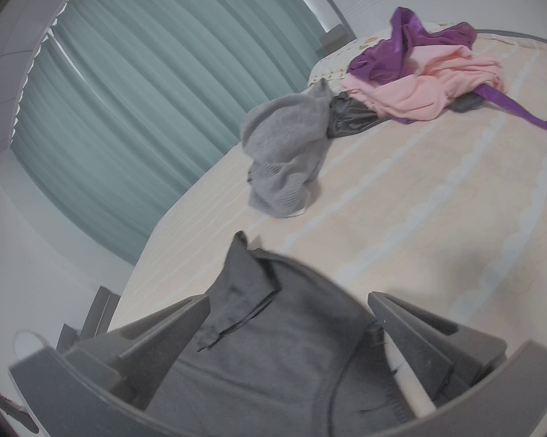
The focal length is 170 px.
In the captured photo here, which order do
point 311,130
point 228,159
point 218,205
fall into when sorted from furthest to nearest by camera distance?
point 228,159
point 218,205
point 311,130

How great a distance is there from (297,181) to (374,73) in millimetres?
204

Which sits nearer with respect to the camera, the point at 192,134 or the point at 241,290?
the point at 241,290

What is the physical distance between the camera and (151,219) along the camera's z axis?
64.48 inches

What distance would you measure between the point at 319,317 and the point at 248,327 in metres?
0.08

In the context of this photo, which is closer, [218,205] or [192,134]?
[218,205]

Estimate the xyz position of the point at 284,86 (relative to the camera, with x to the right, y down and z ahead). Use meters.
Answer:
(0.075, -1.017, 1.136)

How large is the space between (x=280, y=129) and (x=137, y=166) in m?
1.66

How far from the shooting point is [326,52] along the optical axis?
0.99 meters

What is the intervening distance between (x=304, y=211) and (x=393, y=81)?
0.744 ft

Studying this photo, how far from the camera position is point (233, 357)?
146mm

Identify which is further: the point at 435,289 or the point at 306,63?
the point at 306,63

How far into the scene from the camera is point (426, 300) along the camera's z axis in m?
0.09

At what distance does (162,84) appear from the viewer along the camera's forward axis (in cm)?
97.1

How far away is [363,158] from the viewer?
210 mm

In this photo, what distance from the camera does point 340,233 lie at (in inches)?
6.57

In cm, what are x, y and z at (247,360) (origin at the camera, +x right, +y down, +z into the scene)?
(-2.6, 13.2, 13.6)

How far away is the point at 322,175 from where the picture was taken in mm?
247

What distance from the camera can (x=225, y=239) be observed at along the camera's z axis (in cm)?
31.3

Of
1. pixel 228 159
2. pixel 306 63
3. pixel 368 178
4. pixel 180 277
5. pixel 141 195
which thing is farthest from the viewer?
pixel 141 195

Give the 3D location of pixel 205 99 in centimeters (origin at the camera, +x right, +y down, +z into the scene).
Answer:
(-52.9, -88.8, 110.4)

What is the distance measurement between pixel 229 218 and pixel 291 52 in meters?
1.44

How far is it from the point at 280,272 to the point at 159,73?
160.3 centimetres
